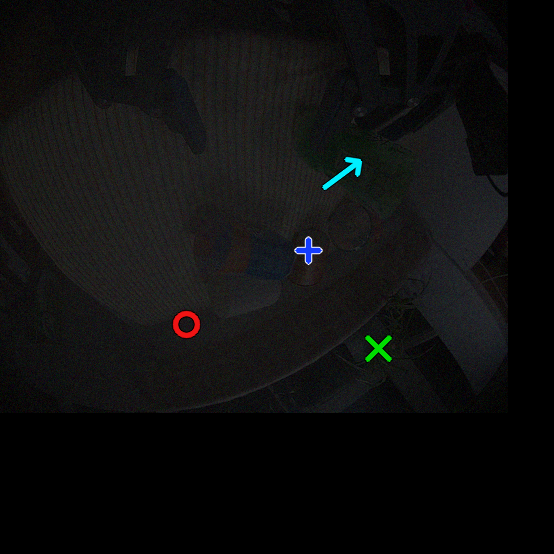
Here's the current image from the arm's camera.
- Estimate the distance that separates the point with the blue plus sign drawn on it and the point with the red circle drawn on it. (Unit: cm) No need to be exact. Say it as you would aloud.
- thirty-one centimetres
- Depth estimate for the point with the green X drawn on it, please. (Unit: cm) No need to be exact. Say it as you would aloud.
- thirty-five centimetres
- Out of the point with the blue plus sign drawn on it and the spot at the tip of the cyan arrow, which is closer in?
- the spot at the tip of the cyan arrow
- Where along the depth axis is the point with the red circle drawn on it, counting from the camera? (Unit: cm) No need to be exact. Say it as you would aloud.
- thirty-four centimetres
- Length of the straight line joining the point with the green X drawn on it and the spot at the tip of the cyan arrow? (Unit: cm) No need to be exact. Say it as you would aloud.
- fifty-five centimetres
